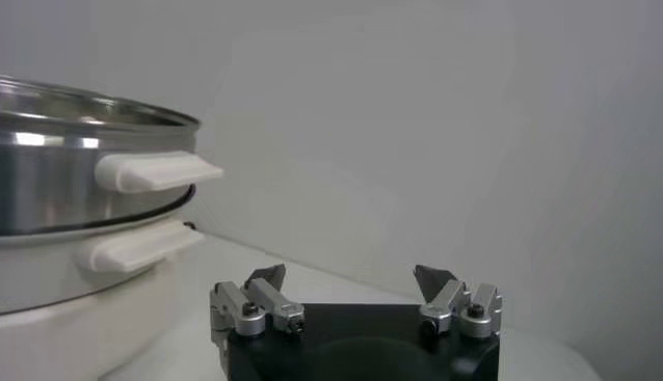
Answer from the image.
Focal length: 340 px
line length the spot at (410, 294) to the white side handle near (156, 169): 447 millimetres.
the steamer near (72, 186) camera depth: 218 millimetres.
the spot at (315, 332) distance from lens: 143 millimetres.
depth to the white side handle near (156, 169): 239 millimetres.
distance from camera to the spot at (410, 294): 556 millimetres.
depth of the spot at (452, 98): 488 millimetres.
